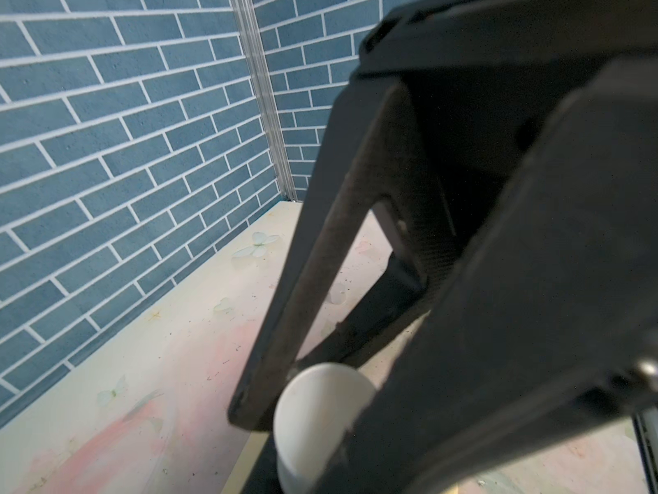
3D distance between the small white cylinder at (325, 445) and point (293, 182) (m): 0.82
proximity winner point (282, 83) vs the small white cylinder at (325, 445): small white cylinder at (325, 445)
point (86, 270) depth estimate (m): 0.46
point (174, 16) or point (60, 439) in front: point (60, 439)
